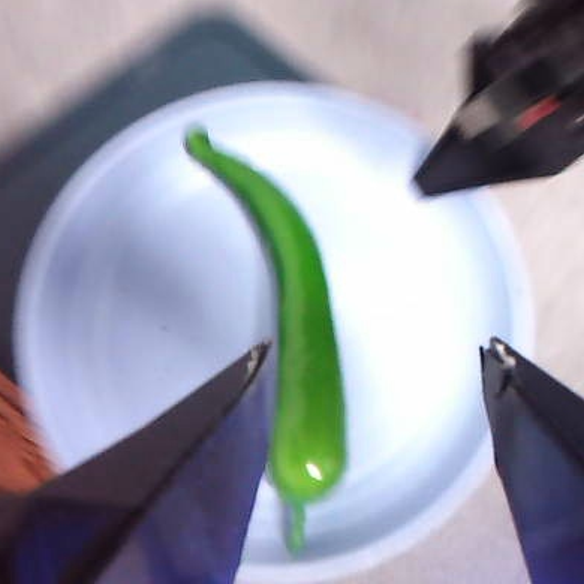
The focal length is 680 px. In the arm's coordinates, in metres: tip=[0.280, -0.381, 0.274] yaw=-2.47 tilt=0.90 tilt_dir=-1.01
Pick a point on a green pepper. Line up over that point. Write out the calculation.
Green pepper: pixel (307, 442)
Where the gripper would land: (332, 489)
Error right in the picture: about -0.010 m
Error up in the picture: about 0.017 m
Picture right, in the arm's axes = (cos(yaw), sin(yaw)) = (cos(-2.47), sin(-2.47)) = (-0.783, -0.622)
Picture up, in the arm's axes = (-sin(yaw), cos(yaw)) = (0.622, -0.783)
Move = error right * picture right + error up * picture up = -0.010 * (-0.783, -0.622) + 0.017 * (0.622, -0.783) = (0.018, -0.007) m
Target = tip + move = (0.280, -0.381) + (0.018, -0.007) = (0.298, -0.388) m
Distance to move = sqrt(0.018^2 + (-0.007)^2) = 0.019 m
Lined up to begin with (within 0.02 m)? 0.019 < 0.02, so yes
